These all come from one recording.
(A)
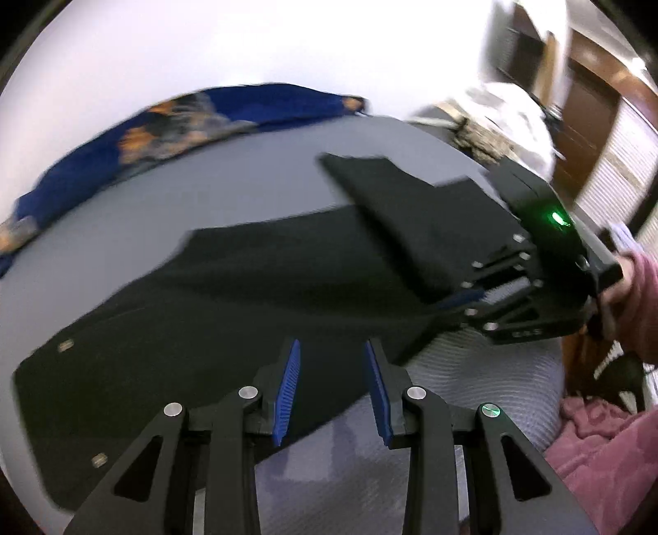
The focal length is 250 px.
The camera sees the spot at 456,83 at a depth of 81 cm.
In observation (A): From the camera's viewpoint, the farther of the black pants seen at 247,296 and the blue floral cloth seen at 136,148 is the blue floral cloth.
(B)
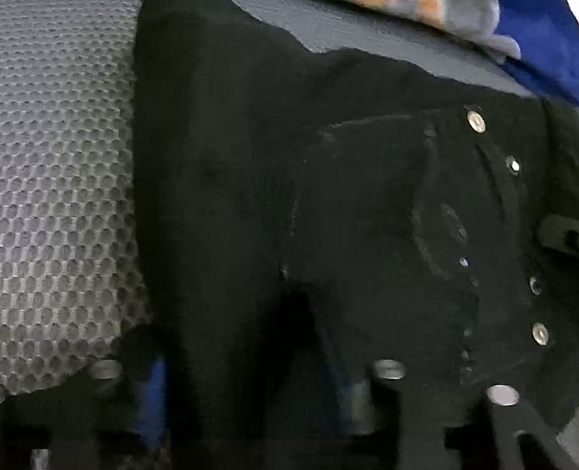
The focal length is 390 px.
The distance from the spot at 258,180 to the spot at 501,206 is 12 cm.
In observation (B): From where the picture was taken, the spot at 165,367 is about 9 cm away.
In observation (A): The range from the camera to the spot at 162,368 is 17 cm.
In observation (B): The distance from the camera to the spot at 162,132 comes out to 11 cm.
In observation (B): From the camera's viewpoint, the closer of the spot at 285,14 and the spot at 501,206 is the spot at 501,206.
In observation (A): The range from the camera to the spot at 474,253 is 31 cm.
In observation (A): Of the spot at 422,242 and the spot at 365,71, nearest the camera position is the spot at 422,242.
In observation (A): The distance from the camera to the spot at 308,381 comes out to 19 cm.
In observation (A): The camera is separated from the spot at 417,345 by 22 cm.
